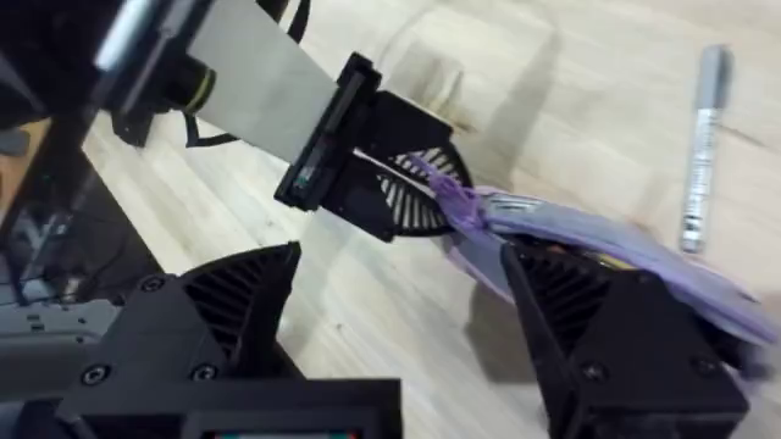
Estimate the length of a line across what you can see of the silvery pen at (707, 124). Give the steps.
Real size ≈ 14.4 cm
Edges: (689, 253), (719, 45)
Size in pixels = √((719 − 689)² + (253 − 45)²) = 210 px
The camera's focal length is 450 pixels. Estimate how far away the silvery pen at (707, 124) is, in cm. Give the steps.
Distance = focal length × real size ÷ size in pixels = 450 × 14.4 ÷ 210 = 30.9 cm
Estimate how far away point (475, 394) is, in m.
0.36
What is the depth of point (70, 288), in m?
2.65
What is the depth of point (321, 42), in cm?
51.4
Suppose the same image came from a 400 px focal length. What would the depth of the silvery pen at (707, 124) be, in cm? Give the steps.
Distance = focal length × real size ÷ size in pixels = 400 × 14.4 ÷ 210 = 27.4 cm
